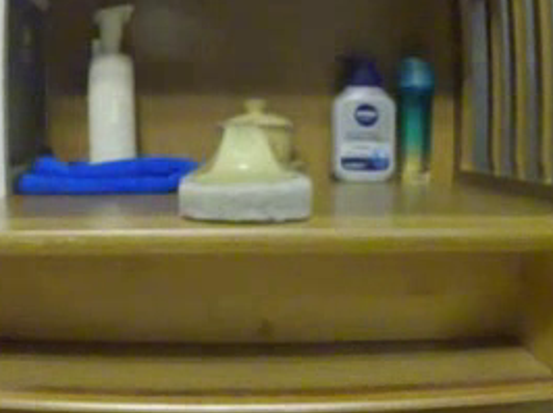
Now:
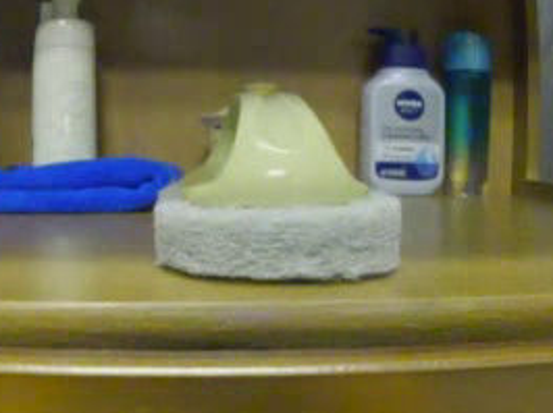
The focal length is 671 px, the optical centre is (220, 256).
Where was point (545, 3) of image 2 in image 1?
[474, 32]
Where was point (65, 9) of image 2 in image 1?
[110, 46]
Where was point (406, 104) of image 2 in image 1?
[364, 115]
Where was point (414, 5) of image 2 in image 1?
[376, 34]
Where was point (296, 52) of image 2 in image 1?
[283, 75]
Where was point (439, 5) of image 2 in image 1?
[396, 33]
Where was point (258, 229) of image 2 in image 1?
[230, 193]
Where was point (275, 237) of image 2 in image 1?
[238, 197]
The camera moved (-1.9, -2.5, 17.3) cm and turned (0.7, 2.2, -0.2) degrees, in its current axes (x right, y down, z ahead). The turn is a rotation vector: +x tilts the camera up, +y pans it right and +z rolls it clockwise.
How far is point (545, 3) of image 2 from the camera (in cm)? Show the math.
Match in image 1: (474, 32)
Lens distortion: too large to triangulate
Depth: about 42.7 cm
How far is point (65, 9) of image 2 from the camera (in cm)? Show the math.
Match in image 1: (110, 46)
Lens distortion: too large to triangulate
Depth: about 43.6 cm
